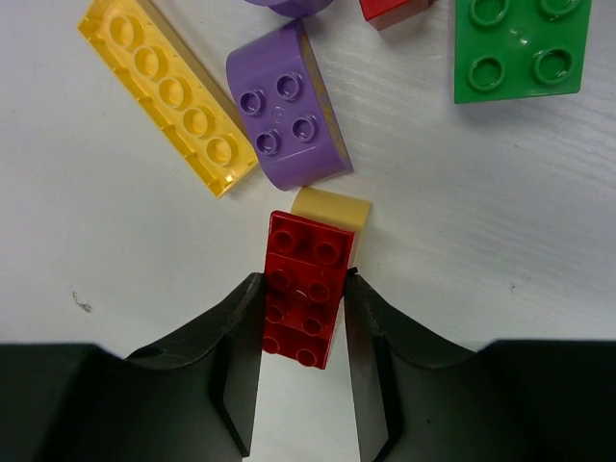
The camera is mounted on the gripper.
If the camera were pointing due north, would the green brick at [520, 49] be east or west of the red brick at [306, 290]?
east
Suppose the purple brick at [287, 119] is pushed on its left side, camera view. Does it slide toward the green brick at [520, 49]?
yes
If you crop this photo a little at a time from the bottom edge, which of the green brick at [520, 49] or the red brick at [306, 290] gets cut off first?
the red brick
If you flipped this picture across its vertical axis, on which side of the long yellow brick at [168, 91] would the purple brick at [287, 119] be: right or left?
left
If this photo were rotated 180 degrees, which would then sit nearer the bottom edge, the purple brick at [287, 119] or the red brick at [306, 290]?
the purple brick
